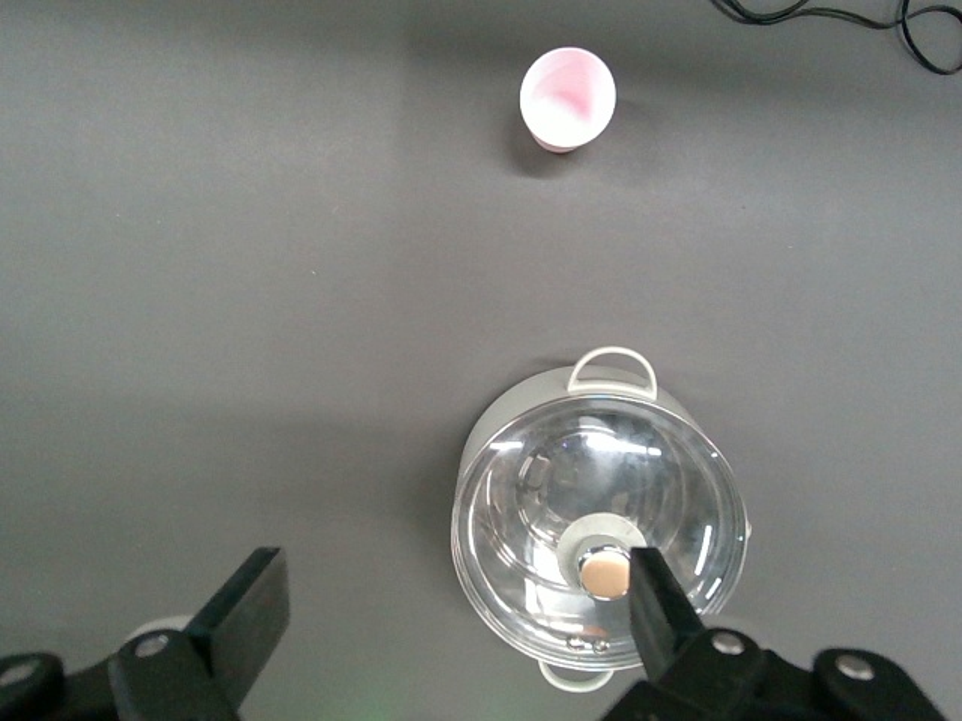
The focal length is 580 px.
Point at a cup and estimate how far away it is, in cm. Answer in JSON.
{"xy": [568, 93], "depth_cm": 52.9}
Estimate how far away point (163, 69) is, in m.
0.55
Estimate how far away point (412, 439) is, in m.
0.60
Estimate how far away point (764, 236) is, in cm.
55.5
